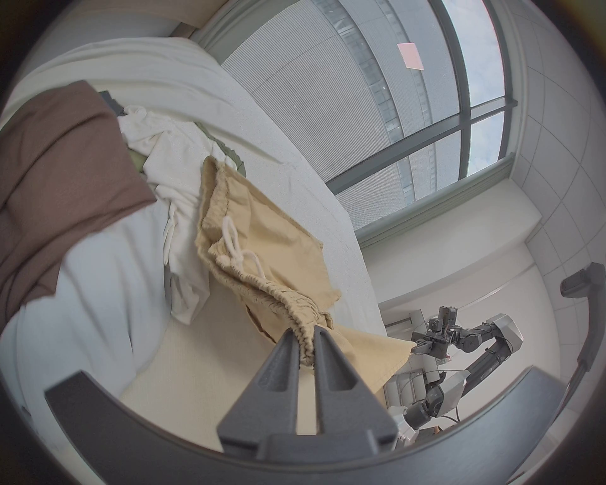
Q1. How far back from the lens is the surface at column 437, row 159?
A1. Estimated at 1.273 m.

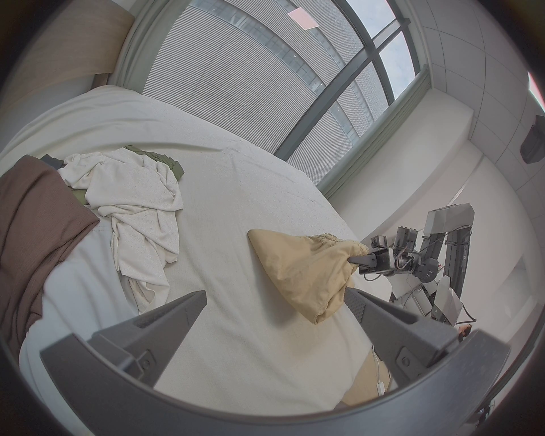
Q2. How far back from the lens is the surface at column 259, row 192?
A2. Estimated at 0.556 m.

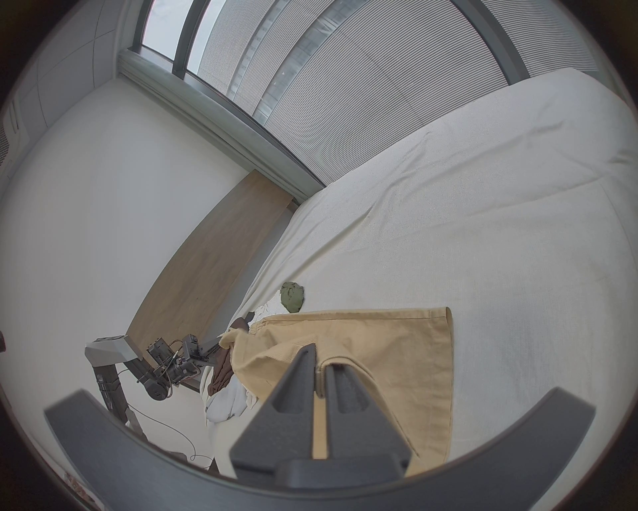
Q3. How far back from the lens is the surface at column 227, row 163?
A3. Estimated at 1.174 m.

